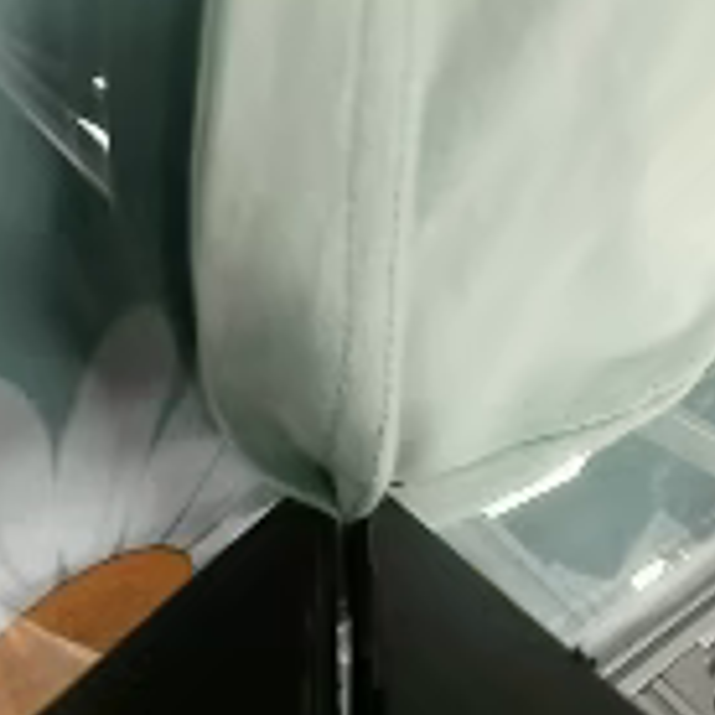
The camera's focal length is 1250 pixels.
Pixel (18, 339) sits 12.4 cm from the camera.
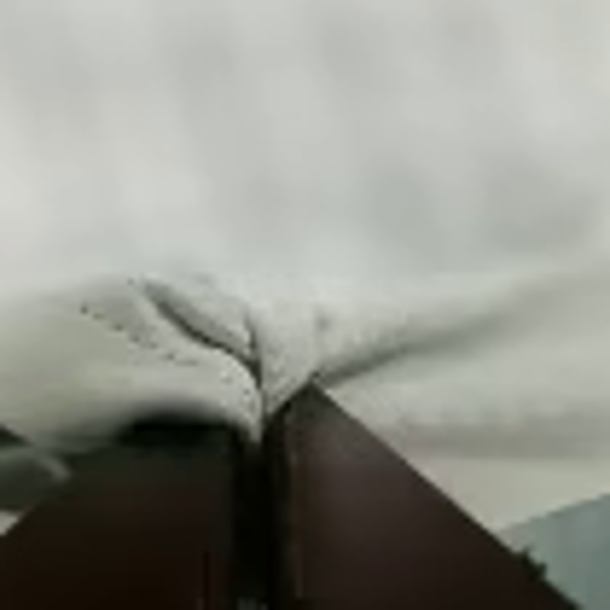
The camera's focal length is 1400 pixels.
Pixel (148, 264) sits 59.7 cm from the camera.
